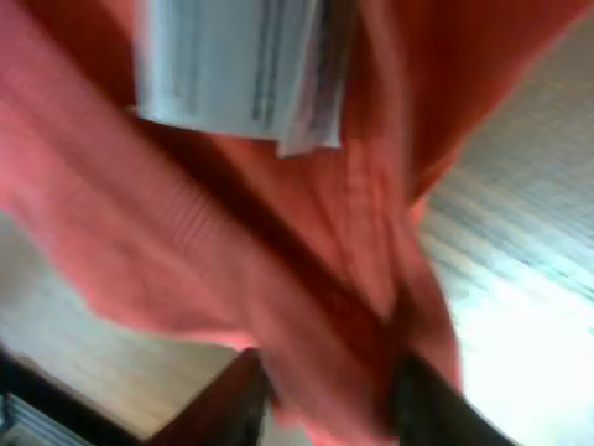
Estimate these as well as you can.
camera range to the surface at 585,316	13.6 centimetres
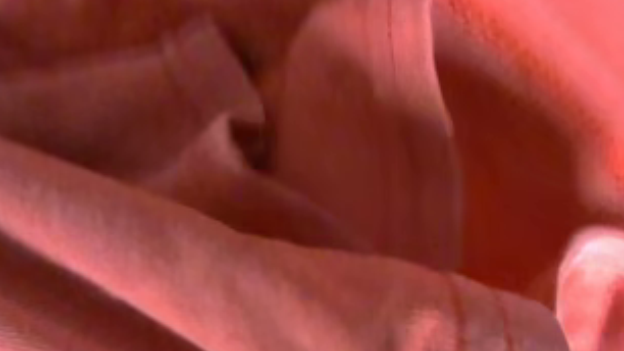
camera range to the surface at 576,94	13.4 centimetres
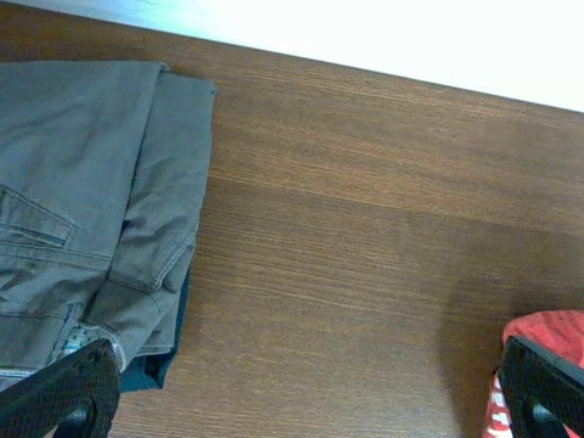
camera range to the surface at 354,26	36.7 centimetres
